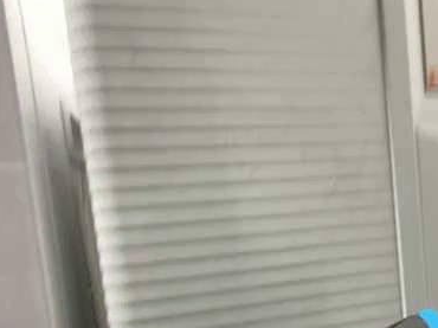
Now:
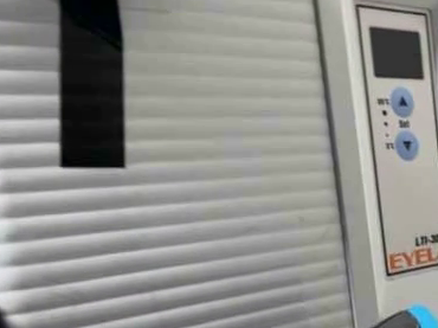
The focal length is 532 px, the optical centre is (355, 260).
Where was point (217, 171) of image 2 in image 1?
out of view
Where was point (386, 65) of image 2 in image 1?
out of view
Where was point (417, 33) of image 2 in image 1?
out of view
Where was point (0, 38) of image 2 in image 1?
out of view
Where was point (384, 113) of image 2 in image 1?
out of view
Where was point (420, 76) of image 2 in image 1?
out of view
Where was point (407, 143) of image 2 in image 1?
out of view
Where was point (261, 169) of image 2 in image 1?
out of view
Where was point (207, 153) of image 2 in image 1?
out of view
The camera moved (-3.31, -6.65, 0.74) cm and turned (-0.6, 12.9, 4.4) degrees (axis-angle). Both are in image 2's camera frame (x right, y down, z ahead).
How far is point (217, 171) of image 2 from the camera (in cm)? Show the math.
Match in image 1: out of view, so can't triangulate
Depth ≈ 14.7 cm
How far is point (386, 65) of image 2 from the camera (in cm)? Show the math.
Match in image 1: out of view, so can't triangulate
Depth ≈ 17.6 cm
